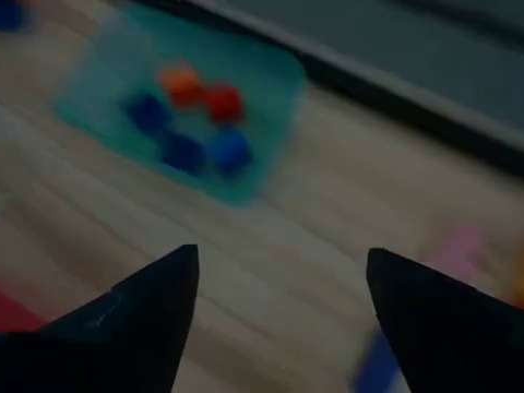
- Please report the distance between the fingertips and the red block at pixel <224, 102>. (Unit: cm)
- 23.8 centimeters
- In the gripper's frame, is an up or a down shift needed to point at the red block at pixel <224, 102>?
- up
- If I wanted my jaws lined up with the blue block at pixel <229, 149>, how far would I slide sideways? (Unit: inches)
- 1.3 inches to the left
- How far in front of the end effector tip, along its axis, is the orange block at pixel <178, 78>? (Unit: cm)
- 24.9 centimeters
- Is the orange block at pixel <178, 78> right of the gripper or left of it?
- left
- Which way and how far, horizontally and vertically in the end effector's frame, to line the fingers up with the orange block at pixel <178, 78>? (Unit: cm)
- 8.1 centimeters to the left, 4.6 centimeters up
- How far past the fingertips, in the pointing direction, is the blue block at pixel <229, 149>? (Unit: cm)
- 20.2 centimeters
